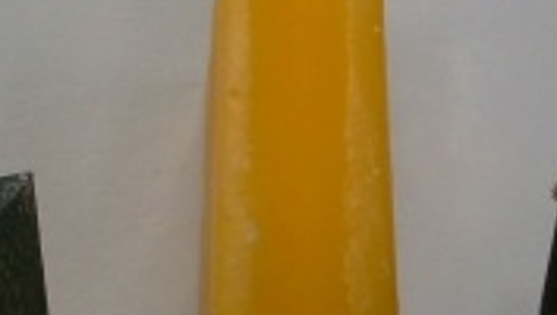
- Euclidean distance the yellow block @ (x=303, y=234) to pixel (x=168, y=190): 7.7 cm
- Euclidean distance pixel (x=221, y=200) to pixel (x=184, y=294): 6.6 cm
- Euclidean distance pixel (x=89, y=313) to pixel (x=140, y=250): 2.0 cm
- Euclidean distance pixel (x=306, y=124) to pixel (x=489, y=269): 9.1 cm
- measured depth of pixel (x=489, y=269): 18.0 cm
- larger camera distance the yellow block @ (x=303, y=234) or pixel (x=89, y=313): pixel (x=89, y=313)
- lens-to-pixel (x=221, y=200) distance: 10.8 cm
